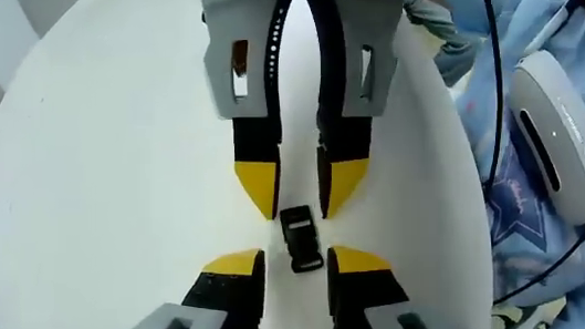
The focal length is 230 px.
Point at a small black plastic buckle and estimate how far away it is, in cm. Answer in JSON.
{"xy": [301, 239], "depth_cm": 13.0}
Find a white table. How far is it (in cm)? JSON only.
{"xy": [91, 196], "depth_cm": 15.1}
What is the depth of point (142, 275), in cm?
12.3
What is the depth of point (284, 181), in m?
0.158
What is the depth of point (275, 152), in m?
0.106
